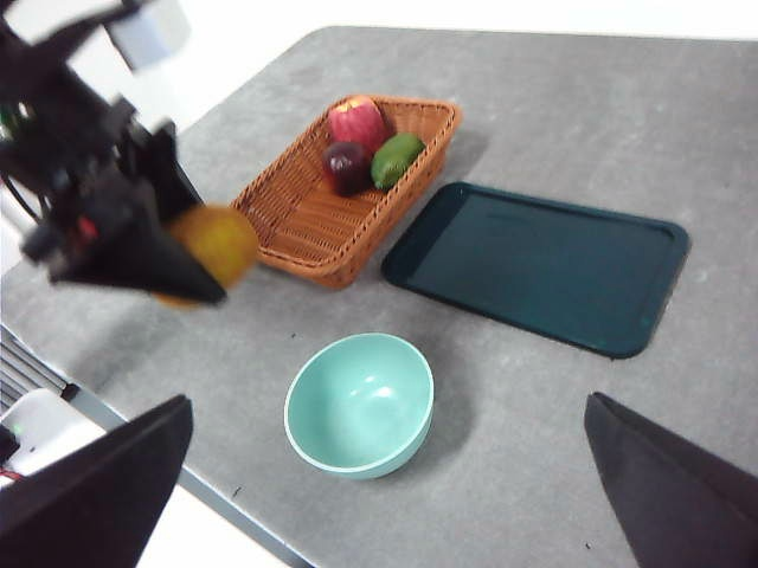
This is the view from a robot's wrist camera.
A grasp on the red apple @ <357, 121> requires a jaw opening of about 6.8 cm.
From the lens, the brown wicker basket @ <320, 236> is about 62.4 cm away.
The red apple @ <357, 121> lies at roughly 65.4 cm from the camera.
